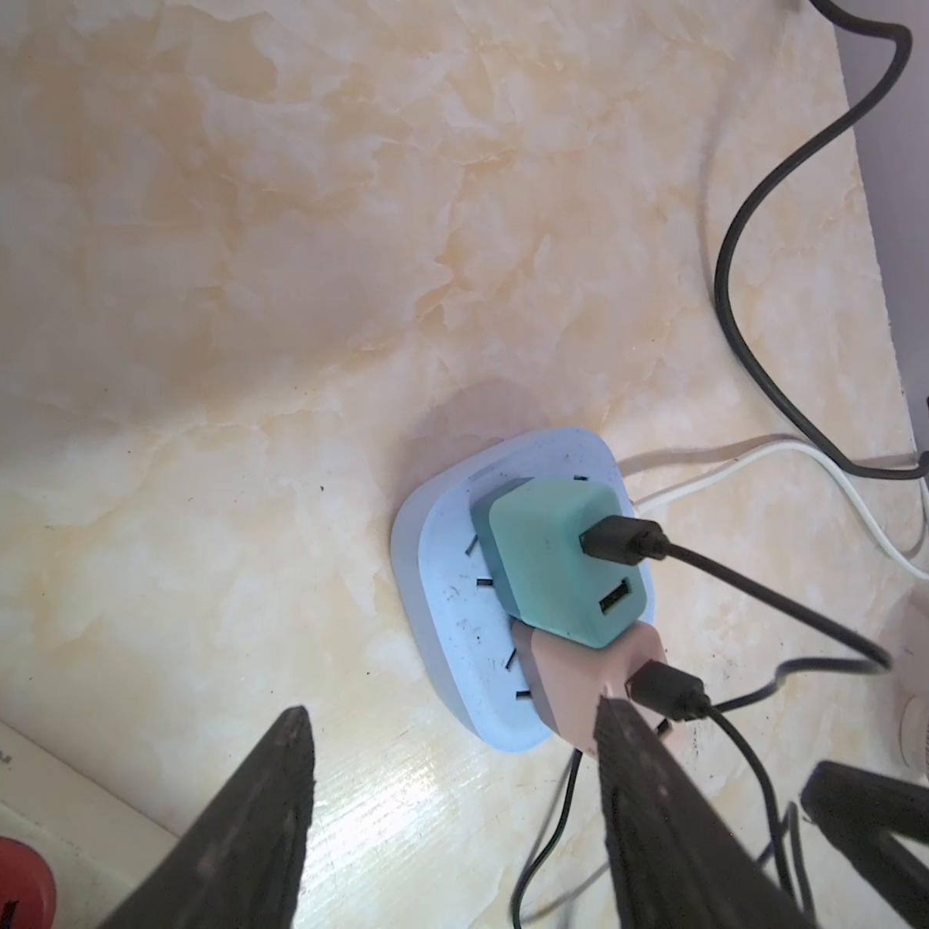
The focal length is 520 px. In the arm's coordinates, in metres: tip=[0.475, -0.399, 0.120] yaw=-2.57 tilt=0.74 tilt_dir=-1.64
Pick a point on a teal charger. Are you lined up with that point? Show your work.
Teal charger: pixel (575, 594)
Where the gripper would land if it went straight down: (312, 628)
Gap right in the image ~ 0.056 m
Gap up in the image ~ 0.016 m
Image right, in the arm's axes = (cos(yaw), sin(yaw)) = (cos(-2.57), sin(-2.57)) = (-0.841, -0.541)
Image up, in the arm's axes = (-sin(yaw), cos(yaw)) = (0.541, -0.841)
Move = gap right * image right + gap up * image up = 0.056 * (-0.841, -0.541) + 0.016 * (0.541, -0.841) = (-0.038, -0.044) m
New position = tip + move = (0.475, -0.399) + (-0.038, -0.044) = (0.437, -0.443) m
Length of the move = sqrt((-0.038)**2 + (-0.044)**2) = 0.058 m
Lined up (within 0.02 m)? 0.058 >= 0.02, so no
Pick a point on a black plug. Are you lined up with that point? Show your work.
Black plug: pixel (622, 539)
Where the gripper would land if it went straight down: (312, 628)
Gap right in the image ~ 0.060 m
Gap up in the image ~ 0.032 m
Image right, in the arm's axes = (cos(yaw), sin(yaw)) = (cos(-2.57), sin(-2.57)) = (-0.841, -0.541)
Image up, in the arm's axes = (-sin(yaw), cos(yaw)) = (0.541, -0.841)
Move = gap right * image right + gap up * image up = 0.060 * (-0.841, -0.541) + 0.032 * (0.541, -0.841) = (-0.033, -0.059) m
New position = tip + move = (0.475, -0.399) + (-0.033, -0.059) = (0.442, -0.458) m
Length of the move = sqrt((-0.033)**2 + (-0.059)**2) = 0.068 m
Lined up (within 0.02 m)? 0.068 >= 0.02, so no
